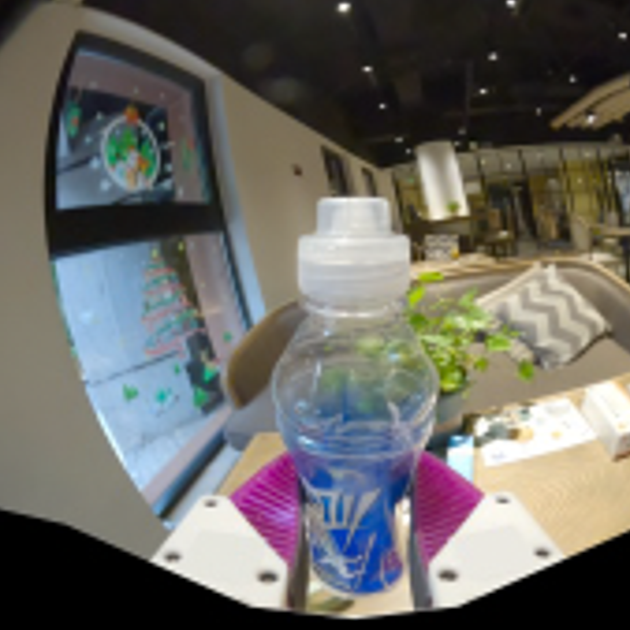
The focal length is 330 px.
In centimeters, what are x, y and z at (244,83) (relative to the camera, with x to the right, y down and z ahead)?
(-60.5, -175.6, 197.4)

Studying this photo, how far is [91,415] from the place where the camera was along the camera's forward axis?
71.5 centimetres

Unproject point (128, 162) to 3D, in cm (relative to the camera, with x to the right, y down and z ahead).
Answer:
(-83.9, -66.1, 112.6)

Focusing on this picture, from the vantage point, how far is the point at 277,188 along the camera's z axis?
91.39 inches

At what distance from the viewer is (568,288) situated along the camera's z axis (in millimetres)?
1077

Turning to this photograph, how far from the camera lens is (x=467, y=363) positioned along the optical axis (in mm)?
511

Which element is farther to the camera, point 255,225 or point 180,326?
point 255,225

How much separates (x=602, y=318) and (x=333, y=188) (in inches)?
133.39

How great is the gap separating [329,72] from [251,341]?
10.598 feet

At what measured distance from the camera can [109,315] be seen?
3.405ft

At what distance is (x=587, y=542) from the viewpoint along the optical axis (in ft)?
0.653

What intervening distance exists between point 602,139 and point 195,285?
7193mm

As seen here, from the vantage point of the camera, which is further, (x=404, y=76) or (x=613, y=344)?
(x=404, y=76)

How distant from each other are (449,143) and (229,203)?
4.343 metres

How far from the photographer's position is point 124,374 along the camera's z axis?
3.480 feet

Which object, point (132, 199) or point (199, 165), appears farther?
point (199, 165)

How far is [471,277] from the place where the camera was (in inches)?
54.37

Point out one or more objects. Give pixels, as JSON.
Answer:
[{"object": "window", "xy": [143, 244]}, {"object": "clear plastic water bottle", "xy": [356, 393]}]
